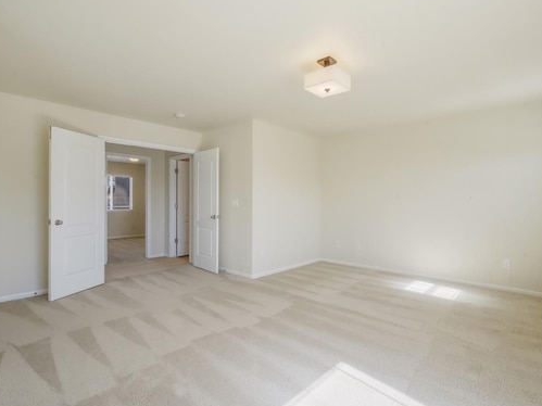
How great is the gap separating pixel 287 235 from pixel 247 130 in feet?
6.34

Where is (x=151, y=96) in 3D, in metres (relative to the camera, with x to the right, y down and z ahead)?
(-1.44, -1.30, 3.64)

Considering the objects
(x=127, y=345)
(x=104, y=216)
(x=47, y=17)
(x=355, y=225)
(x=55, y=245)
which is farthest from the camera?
(x=355, y=225)

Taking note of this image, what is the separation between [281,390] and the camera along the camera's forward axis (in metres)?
1.90

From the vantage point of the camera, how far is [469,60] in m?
2.62

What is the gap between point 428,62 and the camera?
8.78 feet

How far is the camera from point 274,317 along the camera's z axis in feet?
10.1

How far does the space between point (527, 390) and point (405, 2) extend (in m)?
2.61

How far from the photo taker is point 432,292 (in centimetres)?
382

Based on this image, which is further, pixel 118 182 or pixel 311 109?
pixel 118 182

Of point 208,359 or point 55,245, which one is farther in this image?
point 55,245

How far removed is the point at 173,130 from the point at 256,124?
156cm

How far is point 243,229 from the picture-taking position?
481 centimetres

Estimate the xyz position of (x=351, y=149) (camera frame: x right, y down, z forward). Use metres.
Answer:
(1.52, -1.01, 5.52)

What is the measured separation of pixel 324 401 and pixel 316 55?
262 cm

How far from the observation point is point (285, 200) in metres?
5.25

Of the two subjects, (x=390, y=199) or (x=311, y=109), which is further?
(x=390, y=199)

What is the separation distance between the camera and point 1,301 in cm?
363

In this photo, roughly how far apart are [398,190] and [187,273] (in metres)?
3.78

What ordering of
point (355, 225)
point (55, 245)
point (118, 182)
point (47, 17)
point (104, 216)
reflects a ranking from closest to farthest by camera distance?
point (47, 17), point (55, 245), point (104, 216), point (355, 225), point (118, 182)

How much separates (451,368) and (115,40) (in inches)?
141

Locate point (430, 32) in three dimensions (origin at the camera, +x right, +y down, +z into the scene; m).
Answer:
(1.21, -1.30, 2.20)

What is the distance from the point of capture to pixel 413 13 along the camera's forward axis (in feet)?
6.52
